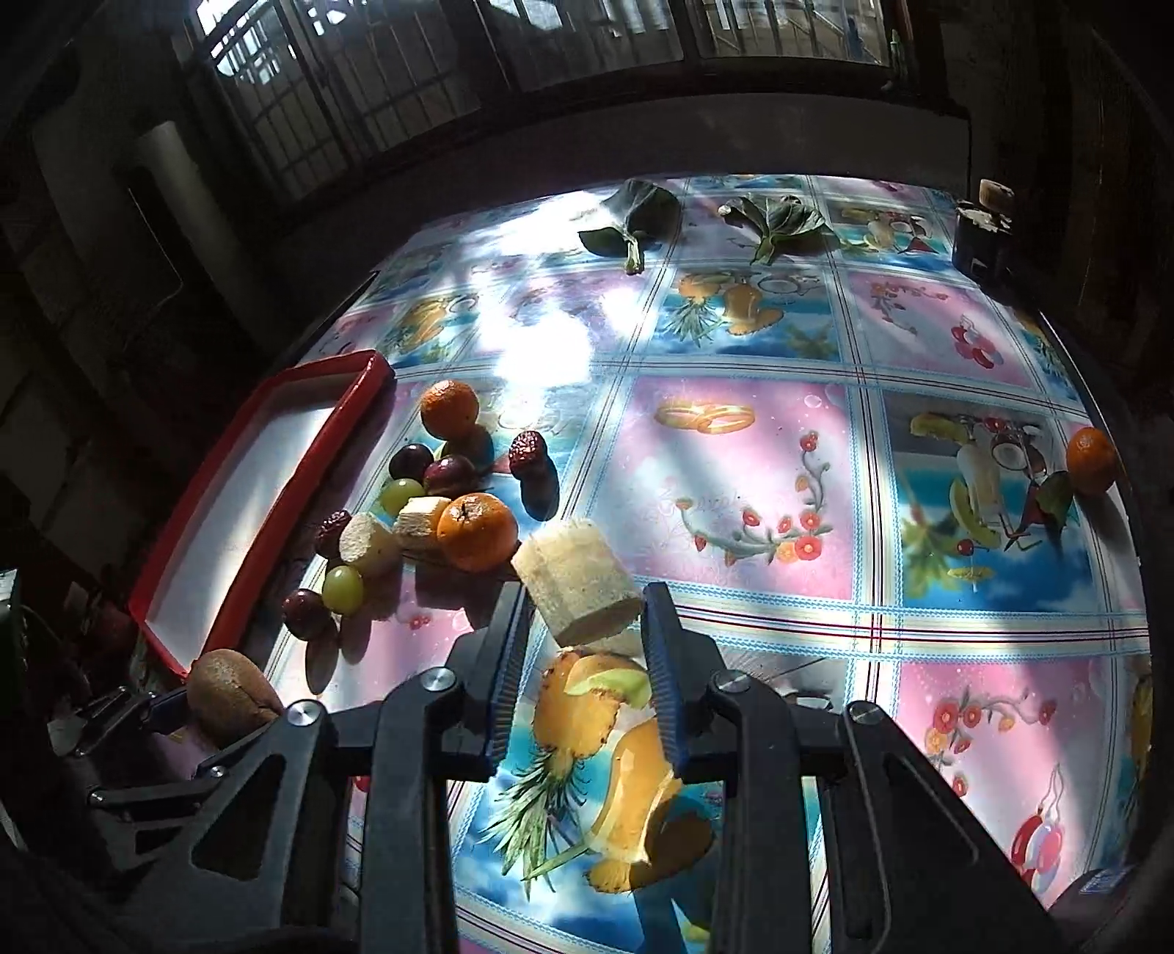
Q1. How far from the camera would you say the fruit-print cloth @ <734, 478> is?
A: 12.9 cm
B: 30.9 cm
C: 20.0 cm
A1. C: 20.0 cm

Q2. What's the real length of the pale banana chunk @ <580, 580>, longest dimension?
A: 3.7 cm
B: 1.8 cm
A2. A: 3.7 cm

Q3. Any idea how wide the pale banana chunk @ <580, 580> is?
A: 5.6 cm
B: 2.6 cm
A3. B: 2.6 cm

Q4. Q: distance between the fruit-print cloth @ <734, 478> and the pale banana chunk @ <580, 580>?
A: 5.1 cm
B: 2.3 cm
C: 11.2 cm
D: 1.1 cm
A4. C: 11.2 cm

